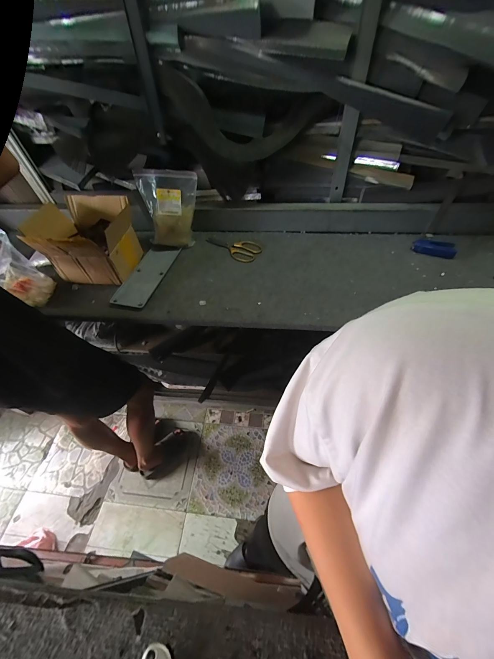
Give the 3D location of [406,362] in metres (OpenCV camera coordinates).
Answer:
(0.085, 0.018, 0.138)

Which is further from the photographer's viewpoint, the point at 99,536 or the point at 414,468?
the point at 99,536

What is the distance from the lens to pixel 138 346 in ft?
3.548

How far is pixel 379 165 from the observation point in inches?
30.21

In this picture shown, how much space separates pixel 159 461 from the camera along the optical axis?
1240 mm

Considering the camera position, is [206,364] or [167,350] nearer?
[167,350]

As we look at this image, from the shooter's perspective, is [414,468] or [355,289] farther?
[355,289]

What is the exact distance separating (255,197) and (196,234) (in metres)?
0.238

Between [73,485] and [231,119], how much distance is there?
1.630m

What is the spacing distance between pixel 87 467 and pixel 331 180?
163.2cm

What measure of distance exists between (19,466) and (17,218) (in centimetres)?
118.9

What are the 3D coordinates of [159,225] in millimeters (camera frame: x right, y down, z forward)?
(-270, -320, 799)

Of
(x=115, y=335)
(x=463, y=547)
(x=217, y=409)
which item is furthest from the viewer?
(x=217, y=409)

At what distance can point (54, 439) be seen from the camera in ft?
4.514

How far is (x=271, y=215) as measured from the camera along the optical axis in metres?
0.853

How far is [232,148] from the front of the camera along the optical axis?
2.350 ft

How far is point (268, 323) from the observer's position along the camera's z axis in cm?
65.7

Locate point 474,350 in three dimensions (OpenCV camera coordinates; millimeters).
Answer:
(111, 10, 127)

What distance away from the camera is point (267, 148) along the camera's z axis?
29.30 inches

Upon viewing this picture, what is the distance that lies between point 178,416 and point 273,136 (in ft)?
4.281

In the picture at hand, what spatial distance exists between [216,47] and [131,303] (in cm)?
67.7

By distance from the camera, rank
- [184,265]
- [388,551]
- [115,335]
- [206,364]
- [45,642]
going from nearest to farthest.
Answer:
[388,551] < [45,642] < [184,265] < [115,335] < [206,364]

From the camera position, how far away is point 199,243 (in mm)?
878
